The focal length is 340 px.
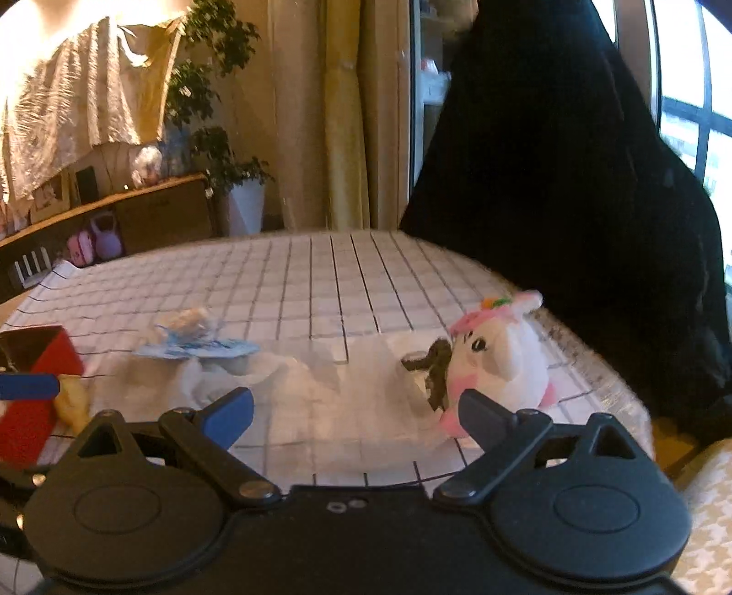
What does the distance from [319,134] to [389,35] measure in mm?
588

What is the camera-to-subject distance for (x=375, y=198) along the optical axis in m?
1.561

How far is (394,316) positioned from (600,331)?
1.138 ft

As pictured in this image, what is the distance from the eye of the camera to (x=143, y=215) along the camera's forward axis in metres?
1.361

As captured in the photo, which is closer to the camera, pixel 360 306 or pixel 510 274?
pixel 360 306

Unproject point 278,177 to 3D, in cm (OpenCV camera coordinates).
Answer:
(-44.2, -68.3, 161.1)

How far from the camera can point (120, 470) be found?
2.00 inches

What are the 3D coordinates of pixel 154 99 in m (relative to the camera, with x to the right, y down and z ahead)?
(-1.061, -1.067, 1.225)

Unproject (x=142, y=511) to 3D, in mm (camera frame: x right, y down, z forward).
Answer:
(-39, 35, 42)

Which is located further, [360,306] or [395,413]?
[360,306]

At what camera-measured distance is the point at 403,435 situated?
0.265m

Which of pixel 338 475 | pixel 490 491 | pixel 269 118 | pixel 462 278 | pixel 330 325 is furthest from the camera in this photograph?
pixel 269 118

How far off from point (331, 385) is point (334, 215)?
1.351m

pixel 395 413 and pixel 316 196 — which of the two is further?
pixel 316 196

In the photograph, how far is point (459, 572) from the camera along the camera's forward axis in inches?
1.43

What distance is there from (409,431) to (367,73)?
154.3cm

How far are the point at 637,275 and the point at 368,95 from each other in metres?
1.358

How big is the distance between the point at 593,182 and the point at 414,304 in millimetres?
377

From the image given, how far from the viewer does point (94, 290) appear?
459mm

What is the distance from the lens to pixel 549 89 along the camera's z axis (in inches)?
17.28

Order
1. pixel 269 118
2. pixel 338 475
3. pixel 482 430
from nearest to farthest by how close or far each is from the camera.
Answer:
1. pixel 482 430
2. pixel 338 475
3. pixel 269 118

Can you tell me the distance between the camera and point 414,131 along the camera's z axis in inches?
54.47

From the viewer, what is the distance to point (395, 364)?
1.055ft
